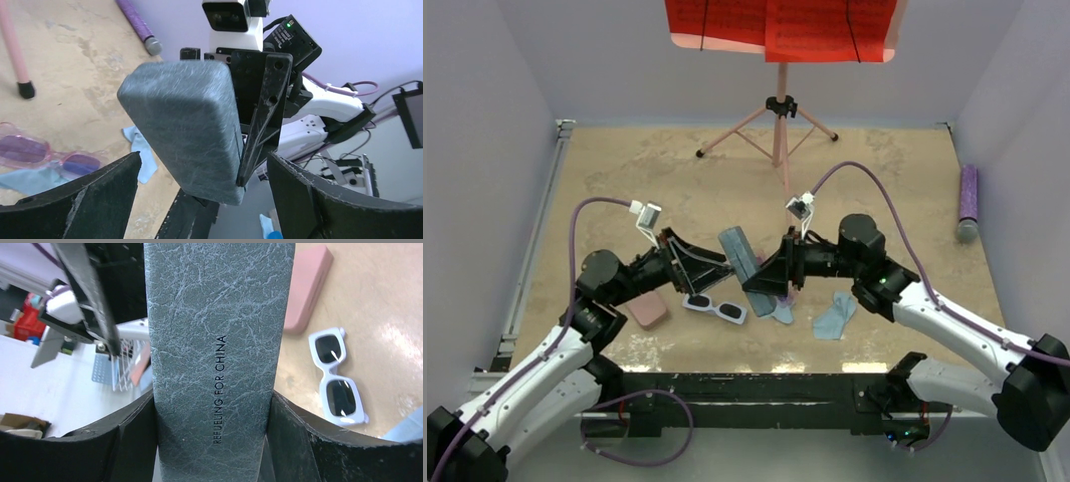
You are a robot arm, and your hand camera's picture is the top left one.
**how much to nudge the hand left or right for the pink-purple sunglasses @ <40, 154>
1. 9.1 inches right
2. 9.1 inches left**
2

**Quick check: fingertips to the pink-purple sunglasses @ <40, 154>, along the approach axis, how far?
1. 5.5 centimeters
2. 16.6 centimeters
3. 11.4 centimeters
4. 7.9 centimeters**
4

